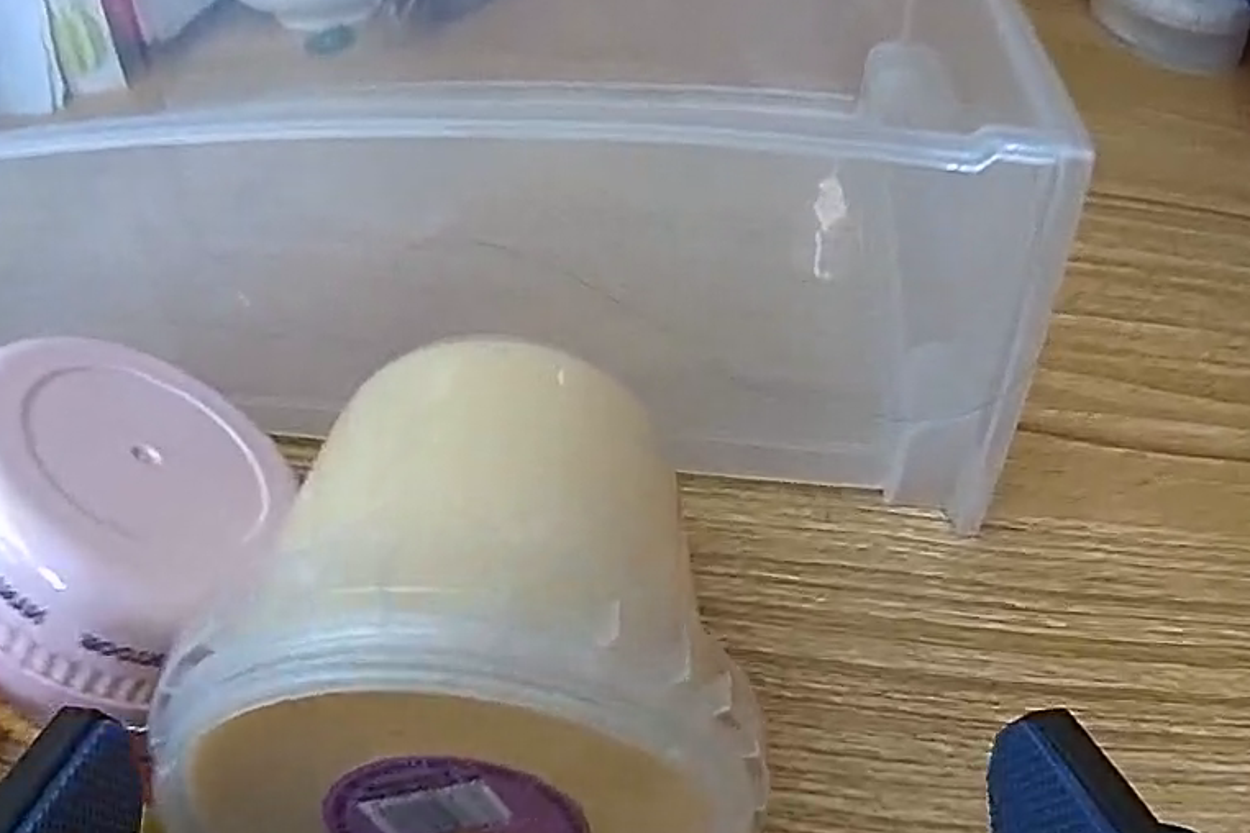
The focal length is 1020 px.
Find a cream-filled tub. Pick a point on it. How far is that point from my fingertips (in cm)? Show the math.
Where the fingertips would meet: pixel (571, 718), depth: about 12.9 cm
Cream-filled tub: pixel (481, 643), depth: about 8.8 cm
Forward = object depth - fingertip depth = 8.8 - 12.9 = -4.1 cm
Right of the fingertips: about -0.8 cm
Down from the fingertips: about -1.8 cm
Straight-line distance = sqrt(forward^2 + right^2 + down^2) = sqrt((-4.1)^2 + (-0.8)^2 + (-1.8)^2) = 4.5 cm
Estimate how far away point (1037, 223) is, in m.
0.125
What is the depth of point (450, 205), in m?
0.147
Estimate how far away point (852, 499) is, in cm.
18.0
